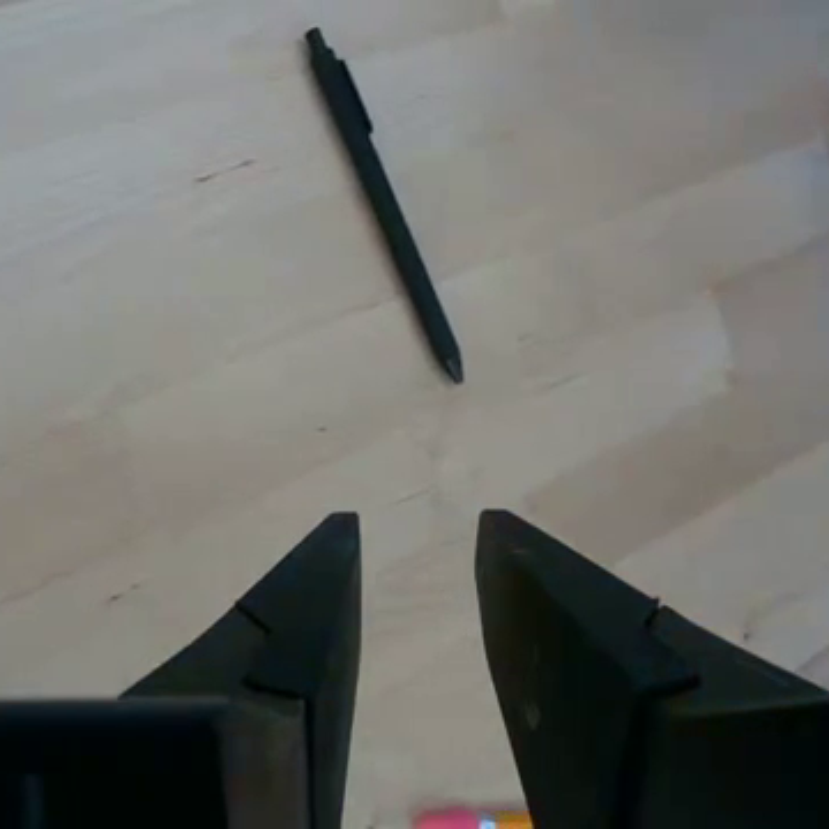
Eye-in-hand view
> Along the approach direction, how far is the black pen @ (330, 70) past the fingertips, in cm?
21.6 centimeters.
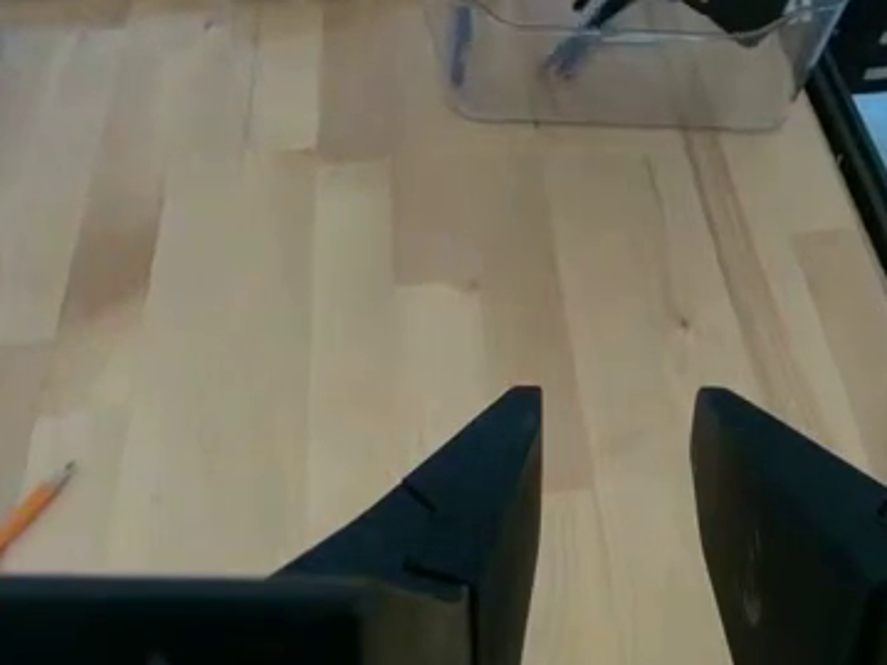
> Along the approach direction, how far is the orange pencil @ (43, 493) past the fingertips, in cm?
23.9 centimeters.
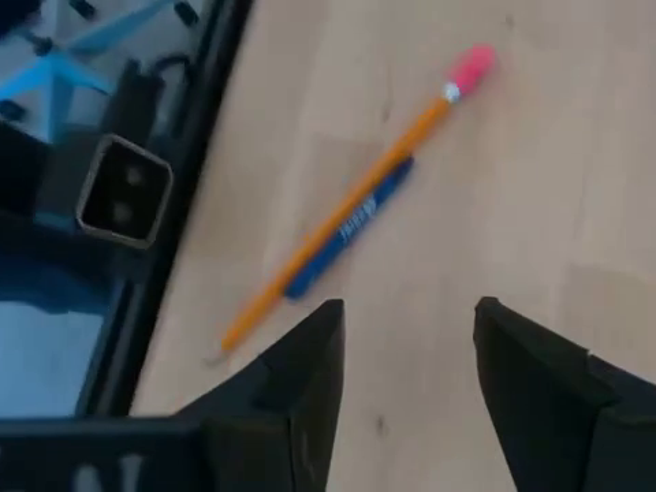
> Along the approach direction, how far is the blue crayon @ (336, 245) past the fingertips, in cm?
10.2 centimeters.
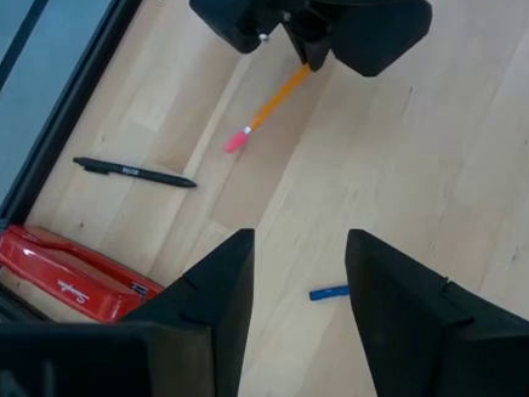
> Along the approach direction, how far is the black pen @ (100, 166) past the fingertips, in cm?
29.6 centimeters.
